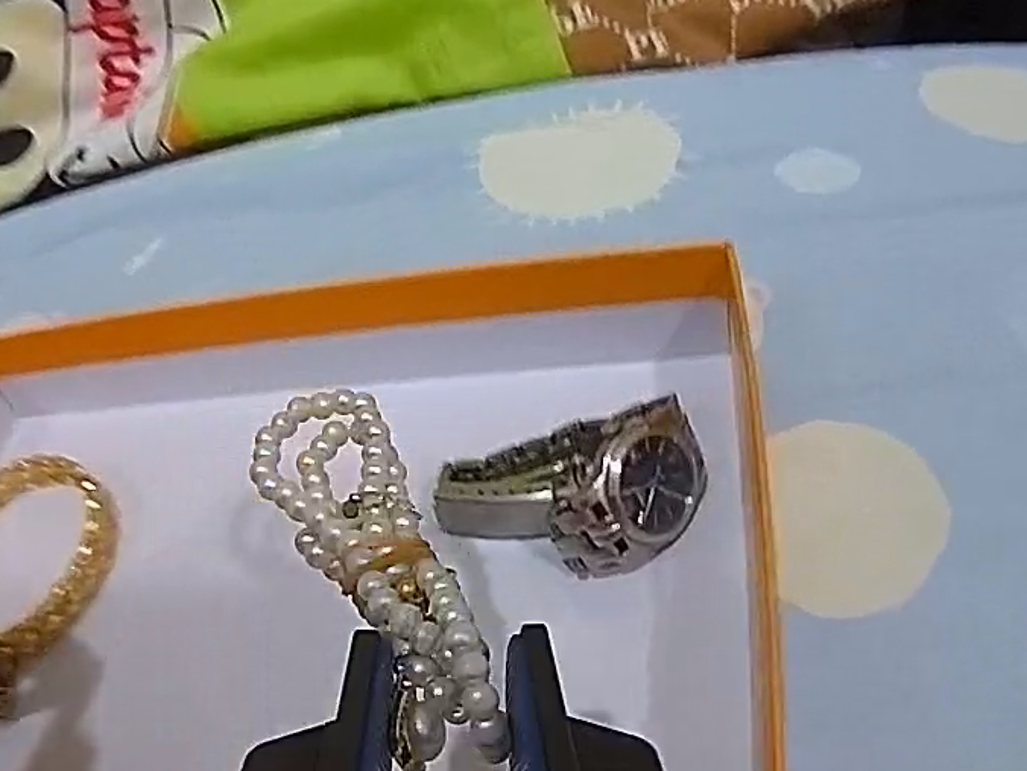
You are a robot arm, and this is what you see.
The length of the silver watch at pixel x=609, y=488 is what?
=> about 48 millimetres
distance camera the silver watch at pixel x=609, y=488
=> about 169 millimetres
